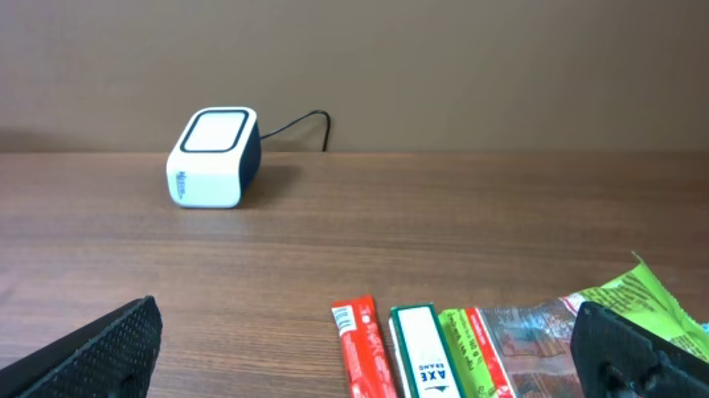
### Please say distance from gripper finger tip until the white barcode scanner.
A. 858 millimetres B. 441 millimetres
B. 441 millimetres

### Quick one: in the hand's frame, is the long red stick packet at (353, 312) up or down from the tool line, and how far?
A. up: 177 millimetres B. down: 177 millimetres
B. down: 177 millimetres

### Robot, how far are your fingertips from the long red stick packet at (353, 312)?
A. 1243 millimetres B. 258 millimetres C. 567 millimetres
B. 258 millimetres

